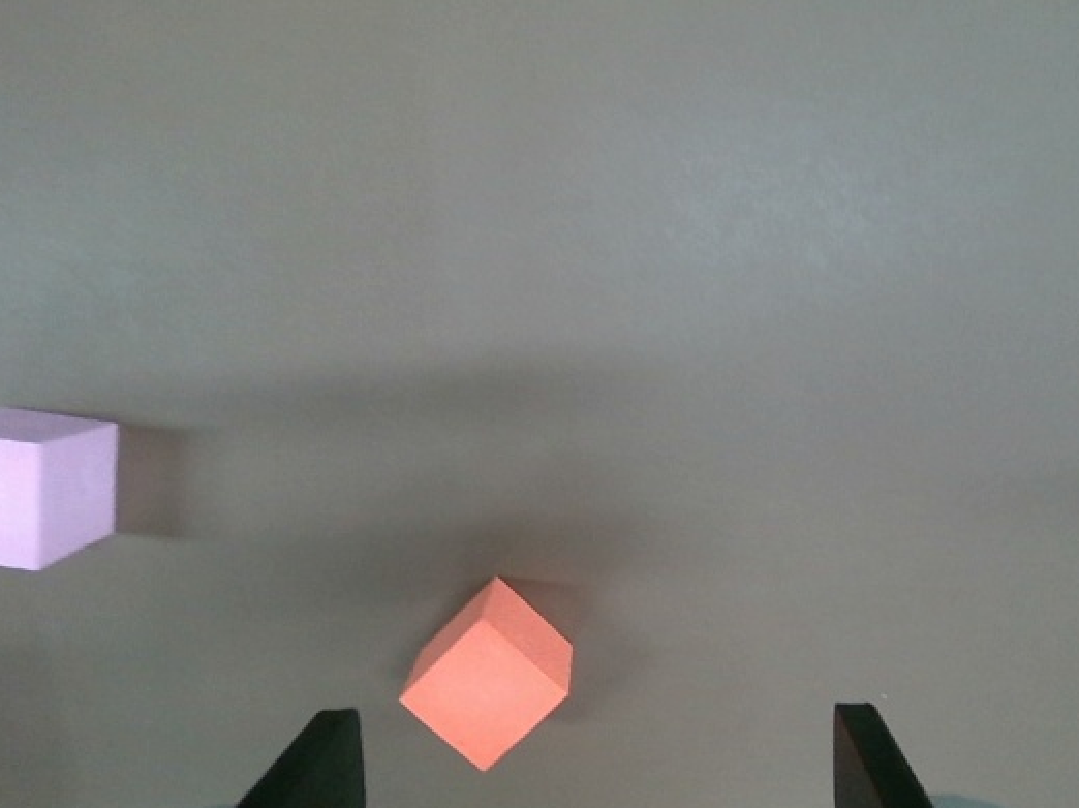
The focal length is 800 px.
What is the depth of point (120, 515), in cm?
43.5
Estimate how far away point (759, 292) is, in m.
0.43
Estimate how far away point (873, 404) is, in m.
0.44
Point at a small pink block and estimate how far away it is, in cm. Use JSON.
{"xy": [488, 678], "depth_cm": 39.6}
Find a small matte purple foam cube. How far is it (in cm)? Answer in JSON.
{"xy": [52, 461], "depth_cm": 37.8}
